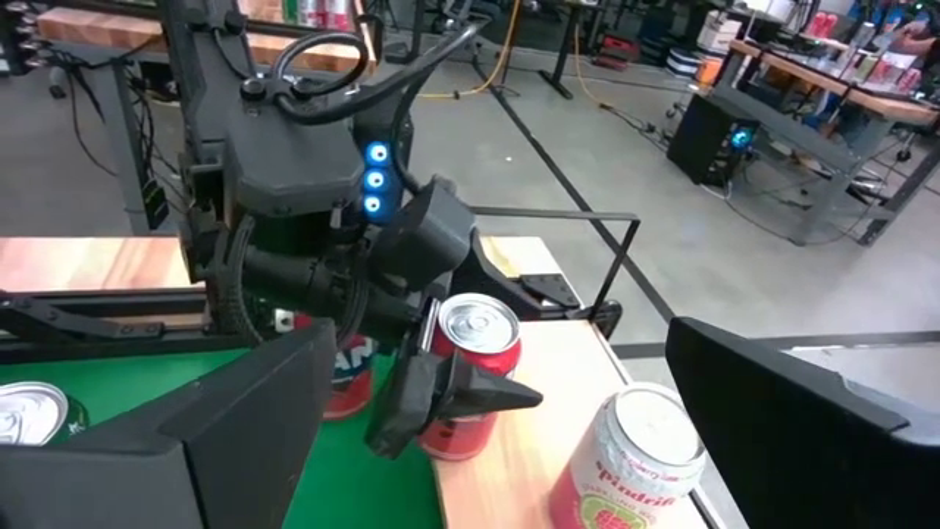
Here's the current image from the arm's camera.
Robot, how far forward along the gripper's axis is the green felt from your fingertips? Answer in cm. A rough figure will do. Write numbers in words. nineteen centimetres
Which direction, left or right, aligns the end effector with the pink-and-white can seen at (632, 472)? right
Which direction, left or right, aligns the end effector with the green felt? left
How far must the fingertips go to be at the red can seen at (478, 324)? Answer in cm. A rough figure will do. Write numbers in words. twenty-three centimetres
In the approach direction, what's the distance between the fingertips and the pink-and-white can seen at (632, 472)? Answer in cm. A rough figure will do. Write numbers in words. eleven centimetres
Vertical misalignment, gripper frame, to the pink-and-white can seen at (632, 472): how much and which way? Answer in cm. A rough figure will do. Write numbers in words. down fourteen centimetres
How far do you have to raise or lower the gripper, in its own frame, to point straight at the green felt? Answer in cm. A rough figure will do. Write numbers in words. down twenty-four centimetres
